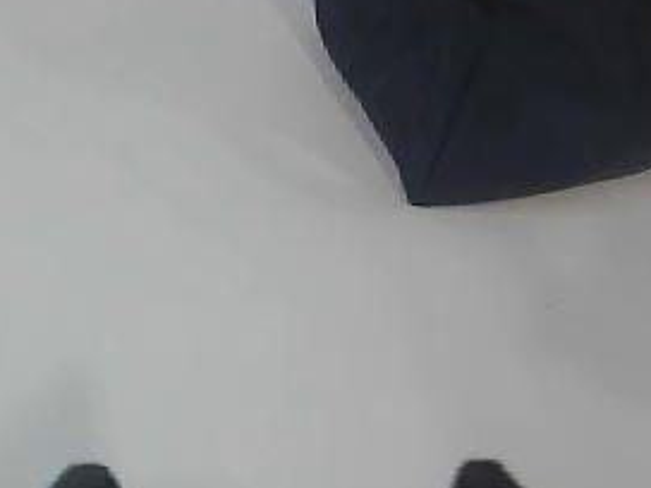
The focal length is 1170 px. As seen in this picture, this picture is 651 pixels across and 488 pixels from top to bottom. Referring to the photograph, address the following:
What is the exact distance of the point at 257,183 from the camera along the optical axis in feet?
1.463

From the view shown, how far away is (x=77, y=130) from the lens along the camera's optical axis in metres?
0.462

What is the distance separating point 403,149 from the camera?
0.432 m

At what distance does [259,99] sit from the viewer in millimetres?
472

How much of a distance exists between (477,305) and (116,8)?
0.209m

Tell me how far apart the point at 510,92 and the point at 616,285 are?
83 millimetres

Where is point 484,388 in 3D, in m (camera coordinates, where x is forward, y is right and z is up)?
(0.394, 0.052, -0.048)

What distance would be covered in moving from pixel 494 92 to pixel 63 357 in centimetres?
17.0

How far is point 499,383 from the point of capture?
395 millimetres

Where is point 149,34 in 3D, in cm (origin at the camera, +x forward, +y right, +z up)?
(49.4, -7.4, 8.9)

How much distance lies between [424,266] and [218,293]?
0.074m

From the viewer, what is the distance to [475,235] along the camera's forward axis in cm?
43.2

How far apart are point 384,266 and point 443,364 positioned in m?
0.044

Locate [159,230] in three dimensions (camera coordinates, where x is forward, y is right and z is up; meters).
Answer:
(0.432, -0.062, 0.005)

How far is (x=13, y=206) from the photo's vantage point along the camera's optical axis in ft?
1.438

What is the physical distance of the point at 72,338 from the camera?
0.404 m

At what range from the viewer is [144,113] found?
0.467m

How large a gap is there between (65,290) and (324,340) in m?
0.094
